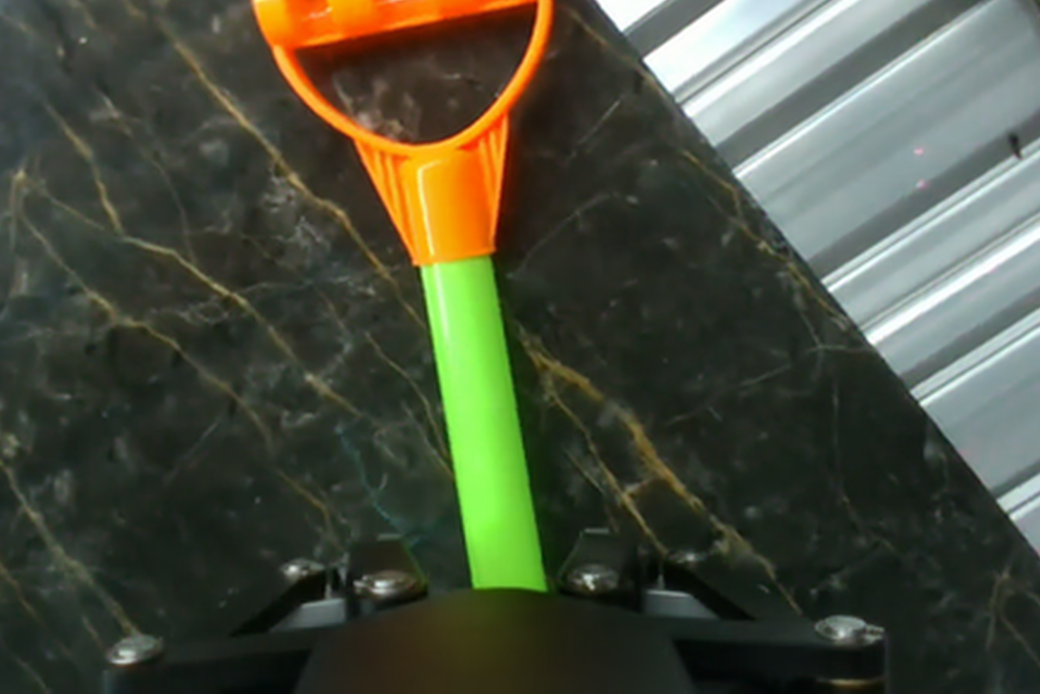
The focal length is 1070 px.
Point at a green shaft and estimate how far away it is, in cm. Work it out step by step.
Position in the image: (459, 280)
Opposite edges: (449, 434), (517, 422)
Apparent span = sqrt((517 - 449)^2 + (434 - 422)^2) = 69 px
Real span: about 1.8 cm
Distance = focal length * real span / apparent span = 1070 * 1.8 / 69 = 27.9 cm
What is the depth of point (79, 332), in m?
0.314
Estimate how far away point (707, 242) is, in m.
0.295
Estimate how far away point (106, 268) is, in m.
0.311
